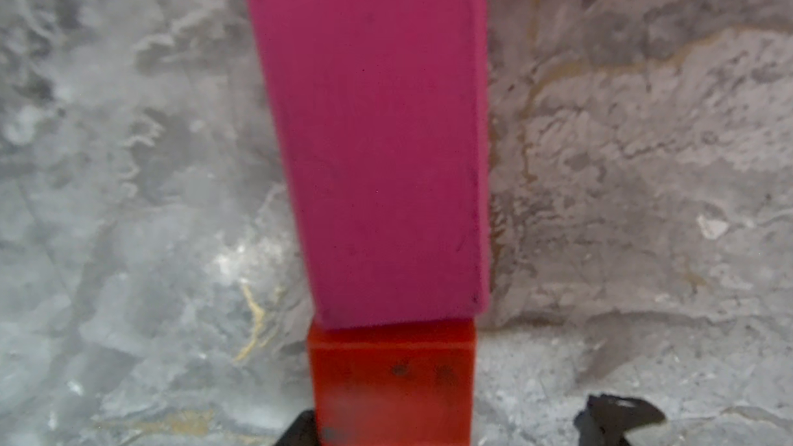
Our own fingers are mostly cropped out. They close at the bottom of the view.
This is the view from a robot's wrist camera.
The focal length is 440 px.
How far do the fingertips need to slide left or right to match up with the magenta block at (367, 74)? left by 11 millimetres
